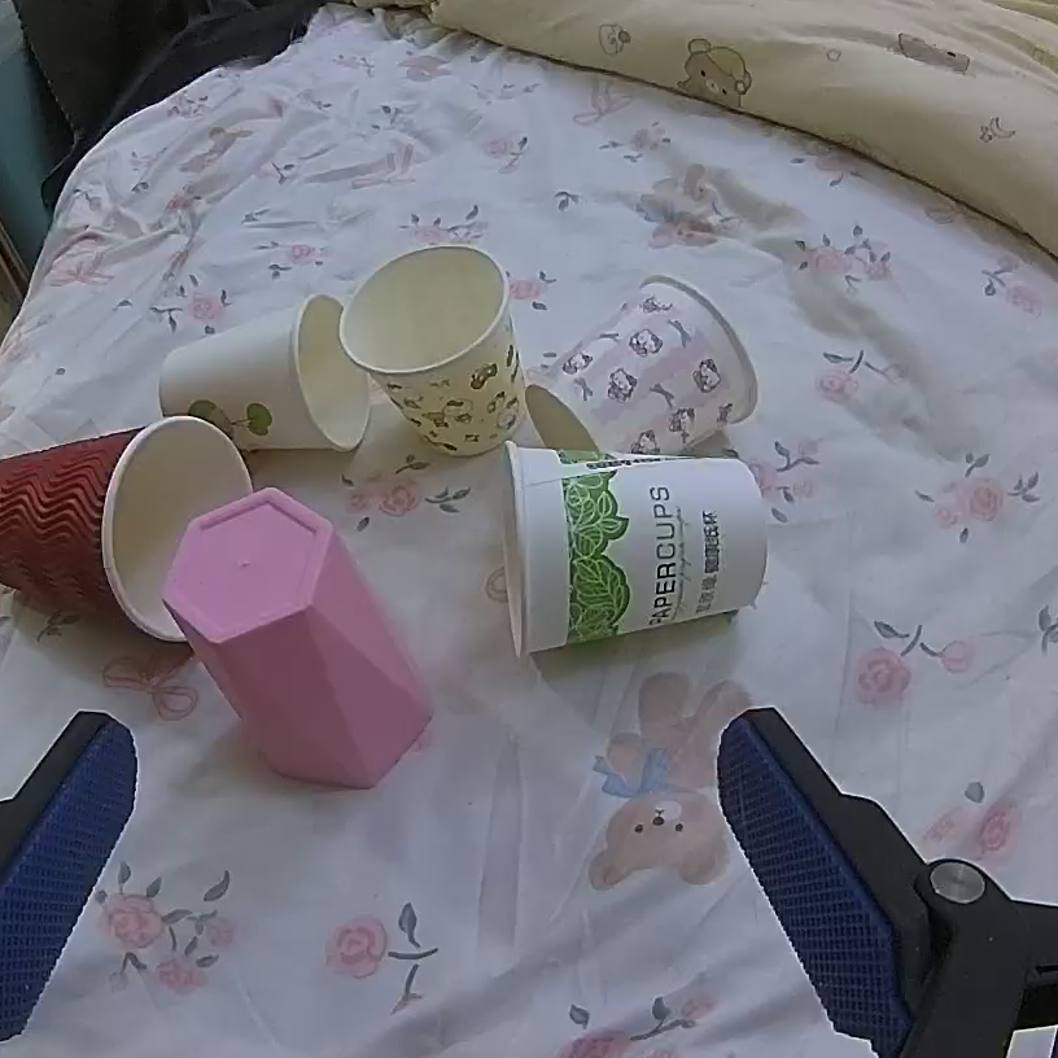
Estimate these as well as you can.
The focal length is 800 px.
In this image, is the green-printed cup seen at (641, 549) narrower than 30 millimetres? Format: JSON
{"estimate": false}
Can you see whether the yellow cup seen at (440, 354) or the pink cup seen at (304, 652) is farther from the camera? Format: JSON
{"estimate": "yellow cup"}
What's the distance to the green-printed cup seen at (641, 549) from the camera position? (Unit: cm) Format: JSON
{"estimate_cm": 23.5}
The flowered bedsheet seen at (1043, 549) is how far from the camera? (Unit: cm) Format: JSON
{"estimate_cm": 23.7}
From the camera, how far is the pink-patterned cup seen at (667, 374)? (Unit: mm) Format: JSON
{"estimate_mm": 278}
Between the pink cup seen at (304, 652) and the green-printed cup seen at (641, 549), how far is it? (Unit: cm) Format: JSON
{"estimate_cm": 10.4}
